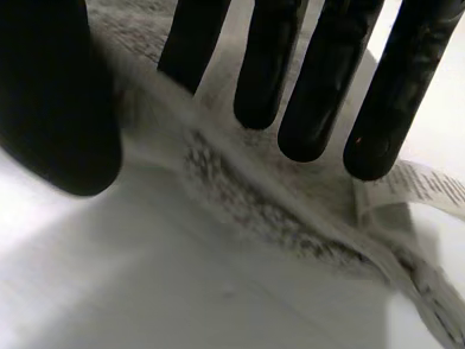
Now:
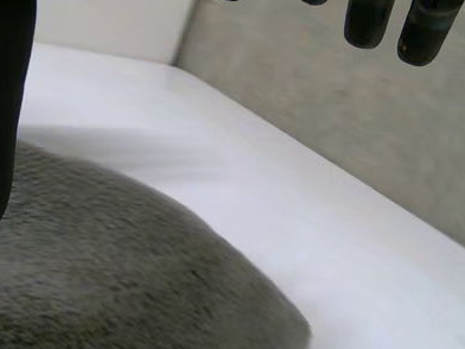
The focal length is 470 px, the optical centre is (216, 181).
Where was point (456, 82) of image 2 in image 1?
out of view
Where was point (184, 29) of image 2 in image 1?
out of view
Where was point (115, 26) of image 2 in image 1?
out of view
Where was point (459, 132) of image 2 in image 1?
out of view
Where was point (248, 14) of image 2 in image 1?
out of view
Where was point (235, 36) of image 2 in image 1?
out of view
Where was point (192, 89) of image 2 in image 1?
out of view
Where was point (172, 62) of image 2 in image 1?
out of view
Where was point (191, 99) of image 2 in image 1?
out of view
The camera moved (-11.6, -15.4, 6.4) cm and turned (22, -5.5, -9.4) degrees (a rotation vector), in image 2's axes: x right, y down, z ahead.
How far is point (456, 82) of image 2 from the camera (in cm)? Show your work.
Match in image 1: out of view, so can't triangulate
Estimated depth ≈ 60.3 cm
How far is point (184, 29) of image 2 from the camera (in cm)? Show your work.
Match in image 1: out of view, so can't triangulate
Estimated depth ≈ 90.6 cm
